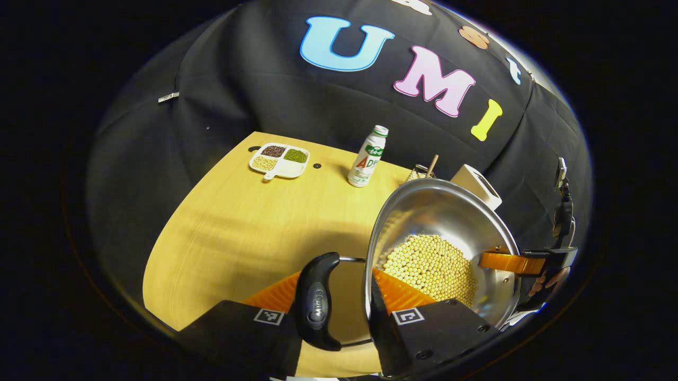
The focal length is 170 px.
Need to know the nearer one: the wooden table @ (238, 222) or the steel pot @ (434, 217). Format: JSON
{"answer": "steel pot"}

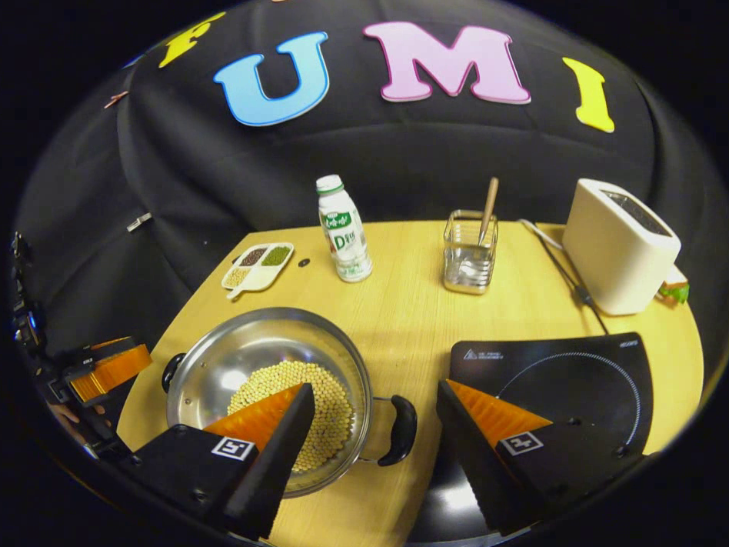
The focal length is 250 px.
Need to know the nearer one: the small white four-part dish @ (258, 265) or the flat black induction cooktop @ (571, 374). Format: JSON
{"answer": "flat black induction cooktop"}

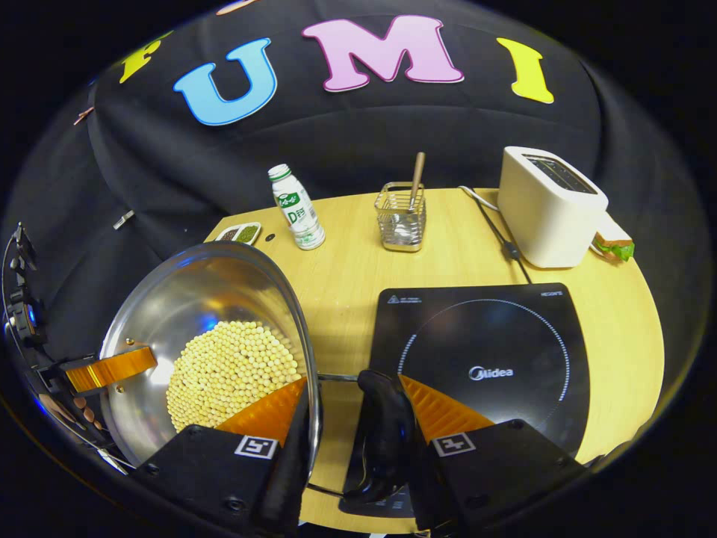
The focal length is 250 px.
Need to know the nearer one: the spot at (345, 214) or the white bottle @ (296, 208). Format: JSON
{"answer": "white bottle @ (296, 208)"}

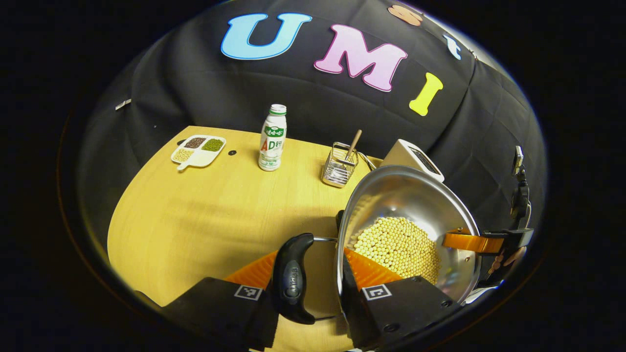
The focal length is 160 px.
Need to know the nearer one: the table @ (195, 220) or the divided plate @ (198, 149). Format: JSON
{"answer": "table"}

